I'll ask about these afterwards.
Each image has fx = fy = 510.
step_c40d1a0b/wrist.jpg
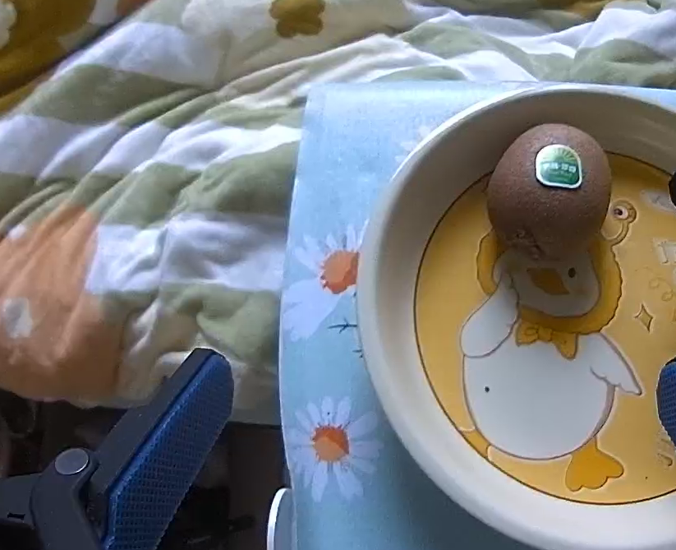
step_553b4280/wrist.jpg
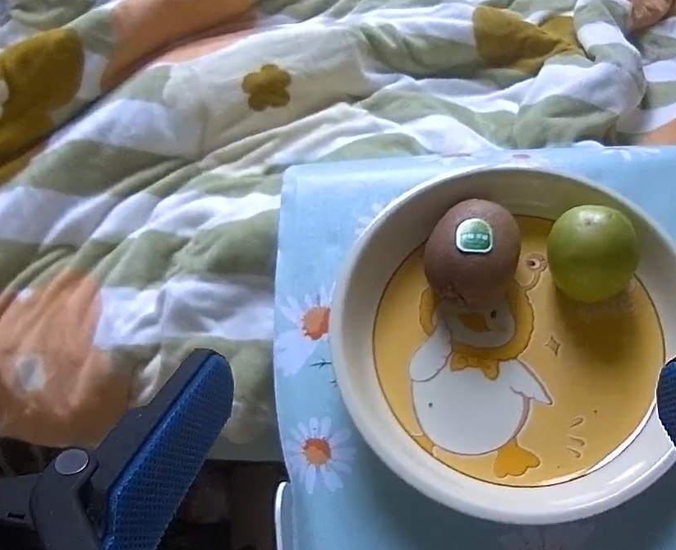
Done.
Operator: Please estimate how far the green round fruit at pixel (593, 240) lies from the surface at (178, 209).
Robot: roughly 0.475 meters
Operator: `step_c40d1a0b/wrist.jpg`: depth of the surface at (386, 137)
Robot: roughly 0.246 meters
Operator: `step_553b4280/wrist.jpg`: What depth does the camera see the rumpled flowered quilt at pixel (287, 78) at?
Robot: roughly 0.623 meters
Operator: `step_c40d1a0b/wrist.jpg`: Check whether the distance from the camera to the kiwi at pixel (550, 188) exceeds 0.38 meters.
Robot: no
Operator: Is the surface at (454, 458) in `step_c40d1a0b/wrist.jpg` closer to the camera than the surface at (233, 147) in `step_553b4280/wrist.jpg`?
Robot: yes
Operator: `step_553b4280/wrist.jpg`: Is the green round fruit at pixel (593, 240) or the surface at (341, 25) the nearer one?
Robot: the green round fruit at pixel (593, 240)
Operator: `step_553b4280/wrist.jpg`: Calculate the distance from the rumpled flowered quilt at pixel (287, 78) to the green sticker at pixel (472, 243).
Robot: roughly 0.464 meters
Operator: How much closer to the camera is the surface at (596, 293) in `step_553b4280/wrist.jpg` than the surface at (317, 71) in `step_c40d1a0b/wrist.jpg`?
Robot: 0.293 meters
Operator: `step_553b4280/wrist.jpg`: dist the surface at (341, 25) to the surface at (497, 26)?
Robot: roughly 0.219 meters
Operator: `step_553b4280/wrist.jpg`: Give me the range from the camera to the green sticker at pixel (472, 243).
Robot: roughly 0.247 meters
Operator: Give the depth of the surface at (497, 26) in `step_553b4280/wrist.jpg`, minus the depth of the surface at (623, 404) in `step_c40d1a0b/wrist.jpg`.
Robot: 0.451 meters
